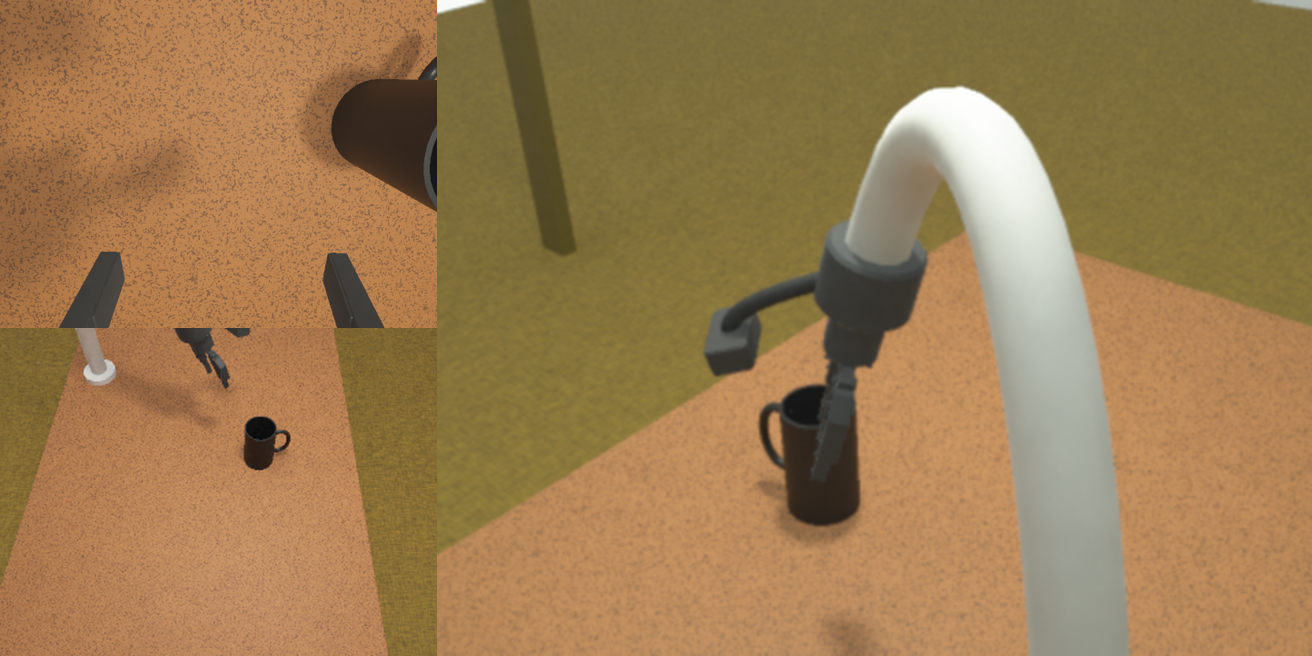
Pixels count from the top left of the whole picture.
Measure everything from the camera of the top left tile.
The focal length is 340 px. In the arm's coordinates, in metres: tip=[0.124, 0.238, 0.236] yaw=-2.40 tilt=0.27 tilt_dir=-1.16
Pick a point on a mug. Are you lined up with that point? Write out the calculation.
Mug: at (407, 133)
Spot straight below the gripper: (207, 149)
Error right in the picture ≈ 0.099 m
Error up in the picture ≈ 0.028 m
Picture right, in the arm's axes = (cos(yaw), sin(yaw)) = (cos(-2.40), sin(-2.40)) = (-0.737, -0.675)
Picture up, in the arm's axes = (-sin(yaw), cos(yaw)) = (0.675, -0.737)
Move = error right × picture right + error up × picture up = 0.099 × (-0.737, -0.675) + 0.028 × (0.675, -0.737) = (-0.054, -0.087) m
Target = tip + move = (0.124, 0.238) + (-0.054, -0.087) = (0.070, 0.151) m
Distance to move = √((-0.054)² + (-0.087)²) = 0.102 m
Lined up (within 0.02 m)? 0.102 ≥ 0.02, so no
